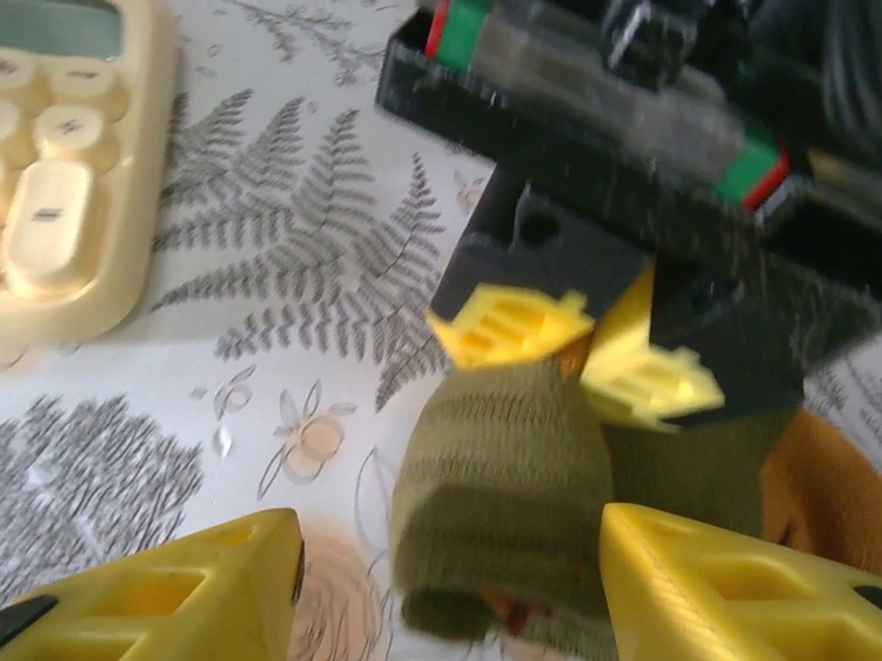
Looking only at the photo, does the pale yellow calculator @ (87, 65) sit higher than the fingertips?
Yes.
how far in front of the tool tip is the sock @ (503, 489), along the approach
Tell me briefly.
The gripper's remaining advance to be level with the sock @ (503, 489) is 1.0 cm.
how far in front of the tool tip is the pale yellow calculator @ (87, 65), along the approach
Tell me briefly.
The gripper's remaining advance to be level with the pale yellow calculator @ (87, 65) is 9.6 cm.
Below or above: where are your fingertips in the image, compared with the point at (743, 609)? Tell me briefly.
In the image, the fingertips are above the point at (743, 609).
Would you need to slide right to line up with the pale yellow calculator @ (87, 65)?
no
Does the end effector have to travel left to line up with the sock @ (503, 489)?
no
